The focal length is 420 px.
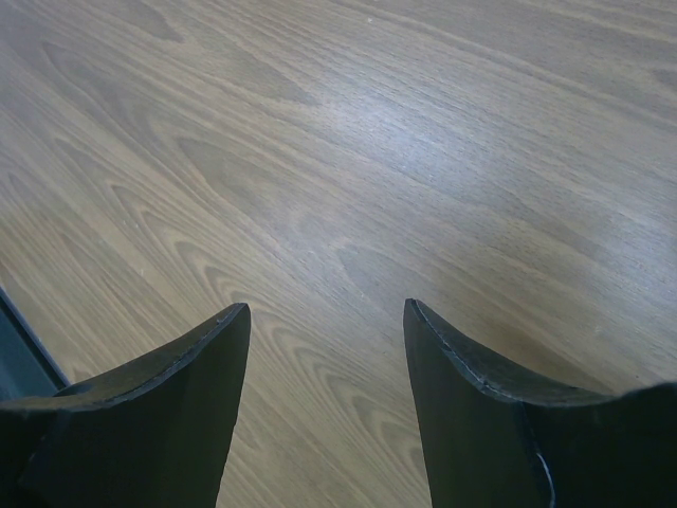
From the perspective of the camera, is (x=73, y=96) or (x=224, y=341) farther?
(x=73, y=96)

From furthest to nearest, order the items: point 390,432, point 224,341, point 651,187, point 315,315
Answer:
point 315,315 > point 390,432 > point 651,187 > point 224,341

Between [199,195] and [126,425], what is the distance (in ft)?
0.83

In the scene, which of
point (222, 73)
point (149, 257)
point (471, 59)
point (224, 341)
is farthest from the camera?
point (149, 257)

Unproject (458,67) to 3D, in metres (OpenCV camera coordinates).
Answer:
(0.060, -0.096, 0.210)

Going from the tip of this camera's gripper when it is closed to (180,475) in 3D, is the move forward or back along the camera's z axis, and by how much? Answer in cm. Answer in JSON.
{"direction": "back", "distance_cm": 6.3}

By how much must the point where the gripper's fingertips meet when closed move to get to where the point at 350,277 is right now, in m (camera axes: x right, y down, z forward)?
(0.011, -0.007, 0.091)

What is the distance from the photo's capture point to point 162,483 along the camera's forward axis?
0.254 feet

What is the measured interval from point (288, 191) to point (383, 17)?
0.366ft

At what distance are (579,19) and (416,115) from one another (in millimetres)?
82

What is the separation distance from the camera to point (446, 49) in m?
0.21

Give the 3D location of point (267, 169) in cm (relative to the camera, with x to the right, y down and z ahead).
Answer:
(-4.7, -5.6, 26.8)

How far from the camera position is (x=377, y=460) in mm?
234

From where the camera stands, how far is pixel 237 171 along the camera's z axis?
279 millimetres

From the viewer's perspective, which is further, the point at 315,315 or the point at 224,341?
the point at 315,315

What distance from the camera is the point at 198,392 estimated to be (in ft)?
0.31

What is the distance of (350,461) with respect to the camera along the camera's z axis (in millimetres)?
242

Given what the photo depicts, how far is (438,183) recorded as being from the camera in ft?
0.71

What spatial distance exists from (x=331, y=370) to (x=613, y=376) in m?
0.14

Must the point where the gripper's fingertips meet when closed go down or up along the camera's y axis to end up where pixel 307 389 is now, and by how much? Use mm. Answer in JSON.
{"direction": "down", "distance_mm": 62}

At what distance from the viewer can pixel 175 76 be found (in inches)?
12.10

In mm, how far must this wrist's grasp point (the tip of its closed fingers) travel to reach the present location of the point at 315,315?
105

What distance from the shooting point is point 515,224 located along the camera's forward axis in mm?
198

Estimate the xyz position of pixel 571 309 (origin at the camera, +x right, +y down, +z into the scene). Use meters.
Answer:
(0.104, 0.024, 0.187)

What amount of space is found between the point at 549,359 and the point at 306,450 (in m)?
0.15

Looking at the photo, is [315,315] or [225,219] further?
[225,219]

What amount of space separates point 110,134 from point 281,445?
0.28m
